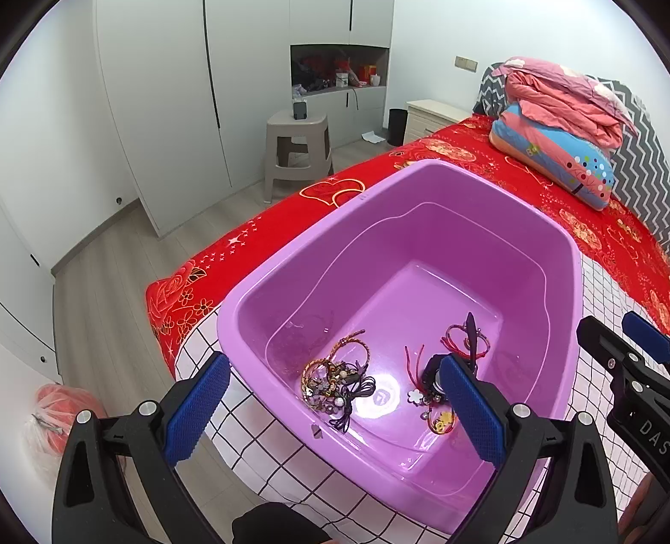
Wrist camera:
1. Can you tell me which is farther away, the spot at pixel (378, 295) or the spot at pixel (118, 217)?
spot at pixel (118, 217)
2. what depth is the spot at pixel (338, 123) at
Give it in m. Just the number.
1.747
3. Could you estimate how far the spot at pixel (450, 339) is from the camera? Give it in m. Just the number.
0.340
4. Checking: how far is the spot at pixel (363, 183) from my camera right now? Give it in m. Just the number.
0.606
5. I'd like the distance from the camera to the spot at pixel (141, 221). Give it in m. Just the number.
1.338
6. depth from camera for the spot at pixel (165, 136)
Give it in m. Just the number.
0.940
